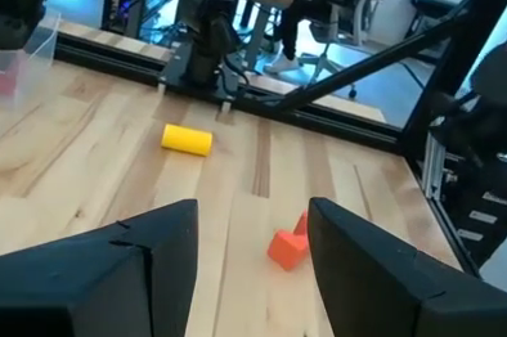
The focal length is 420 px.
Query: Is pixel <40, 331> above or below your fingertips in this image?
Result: Pixel <40, 331> appears below the fingertips in the image.
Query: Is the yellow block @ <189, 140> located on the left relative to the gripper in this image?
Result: Yes
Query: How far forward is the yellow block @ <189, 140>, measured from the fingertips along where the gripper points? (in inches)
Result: 15.8 in or so.
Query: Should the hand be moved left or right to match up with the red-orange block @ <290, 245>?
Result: Right, as far as I can tell.
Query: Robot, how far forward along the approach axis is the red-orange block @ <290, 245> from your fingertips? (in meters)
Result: The red-orange block @ <290, 245> is 0.246 m ahead.
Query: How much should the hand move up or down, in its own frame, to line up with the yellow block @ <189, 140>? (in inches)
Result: Move 4.7 in down.
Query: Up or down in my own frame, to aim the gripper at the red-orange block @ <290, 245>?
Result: The gripper should go down.
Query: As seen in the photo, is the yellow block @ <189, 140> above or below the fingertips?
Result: In the photo, the yellow block @ <189, 140> is above the fingertips.
